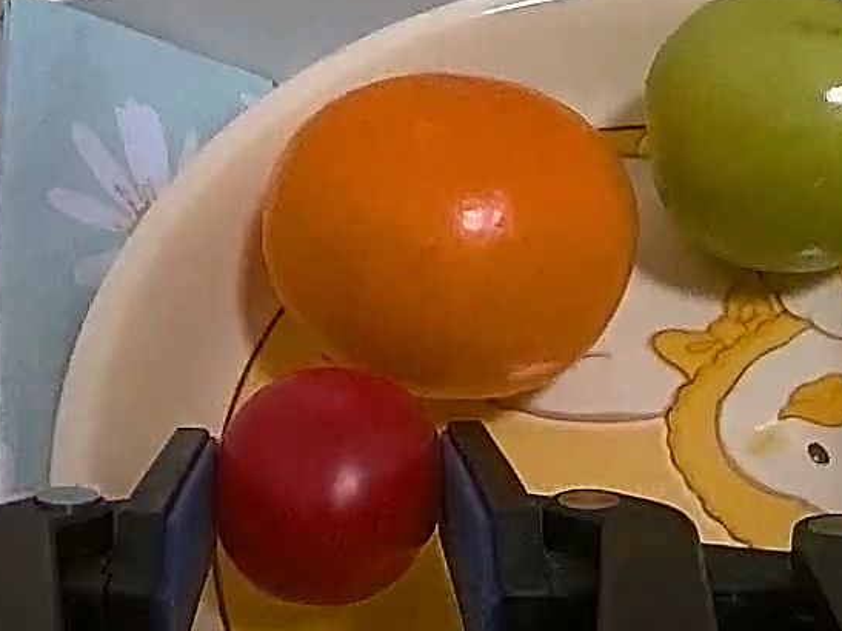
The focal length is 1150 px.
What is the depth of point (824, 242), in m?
0.185
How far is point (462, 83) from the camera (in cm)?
18.9
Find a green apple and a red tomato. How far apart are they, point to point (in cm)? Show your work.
Green apple: pixel (787, 139), depth: about 17.9 cm
Red tomato: pixel (333, 459), depth: about 13.9 cm
Gap across the image: about 8.6 cm
Depth gap = 17.9 - 13.9 = 4.0 cm
Straight-line distance = sqrt(gap across the image^2 + depth gap^2) = sqrt(8.6^2 + 4.0^2) = 9.5 cm
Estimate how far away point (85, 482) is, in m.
0.165
